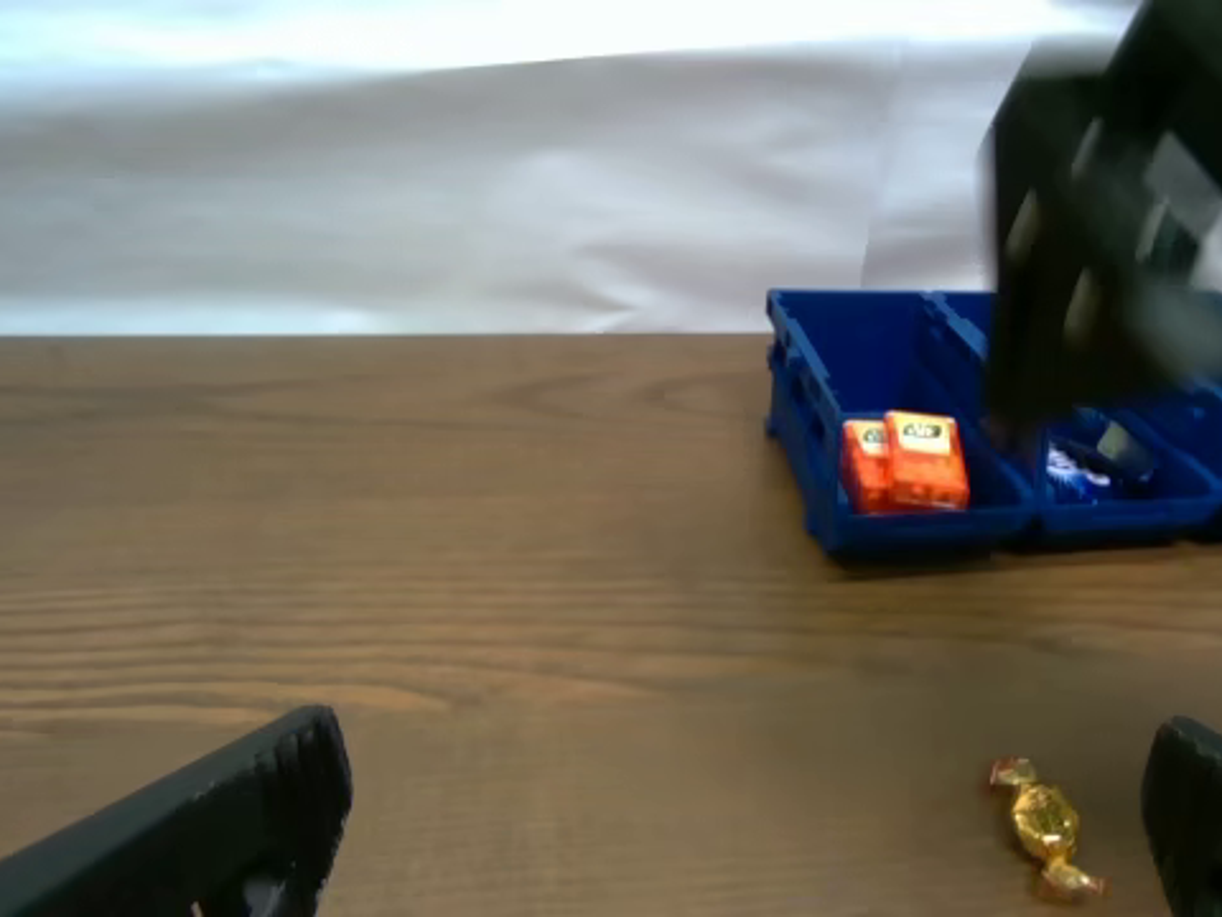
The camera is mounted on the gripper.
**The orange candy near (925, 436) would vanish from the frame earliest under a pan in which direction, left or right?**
Left.

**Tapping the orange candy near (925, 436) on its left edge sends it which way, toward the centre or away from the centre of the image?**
Away from the centre.

